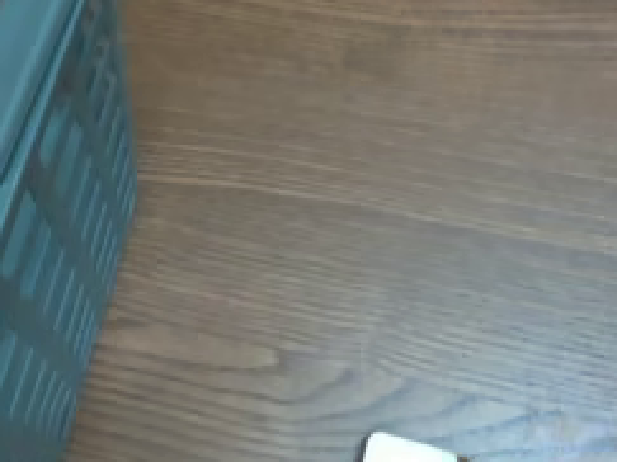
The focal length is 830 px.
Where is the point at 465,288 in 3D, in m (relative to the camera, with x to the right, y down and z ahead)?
(0.082, 0.031, 0.452)

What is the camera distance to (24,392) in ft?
0.891

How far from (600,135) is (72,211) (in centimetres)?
31.9

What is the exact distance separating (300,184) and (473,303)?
4.47 inches

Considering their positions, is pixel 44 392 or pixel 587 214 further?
pixel 587 214

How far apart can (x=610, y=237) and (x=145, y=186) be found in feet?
0.835

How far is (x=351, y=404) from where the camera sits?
0.427 meters

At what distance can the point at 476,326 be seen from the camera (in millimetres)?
444

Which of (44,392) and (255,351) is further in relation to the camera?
(255,351)

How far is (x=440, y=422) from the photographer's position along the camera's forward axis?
426 mm

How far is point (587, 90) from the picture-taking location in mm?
496

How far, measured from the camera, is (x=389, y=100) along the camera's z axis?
490 millimetres

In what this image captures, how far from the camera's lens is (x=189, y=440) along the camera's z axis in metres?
0.416

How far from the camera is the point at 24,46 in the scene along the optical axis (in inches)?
6.80

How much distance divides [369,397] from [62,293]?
189mm

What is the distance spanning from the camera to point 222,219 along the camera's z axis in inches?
18.11

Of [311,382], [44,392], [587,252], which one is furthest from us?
[587,252]

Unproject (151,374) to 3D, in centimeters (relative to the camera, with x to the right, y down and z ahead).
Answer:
(-8.4, 7.6, 42.7)

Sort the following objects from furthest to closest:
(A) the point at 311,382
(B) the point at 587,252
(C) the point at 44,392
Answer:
(B) the point at 587,252, (A) the point at 311,382, (C) the point at 44,392

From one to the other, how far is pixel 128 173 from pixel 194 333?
3.81 inches

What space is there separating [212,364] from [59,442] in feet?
0.319

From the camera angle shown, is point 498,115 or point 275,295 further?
point 498,115

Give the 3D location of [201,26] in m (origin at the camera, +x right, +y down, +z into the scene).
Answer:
(-0.066, -0.124, 0.504)
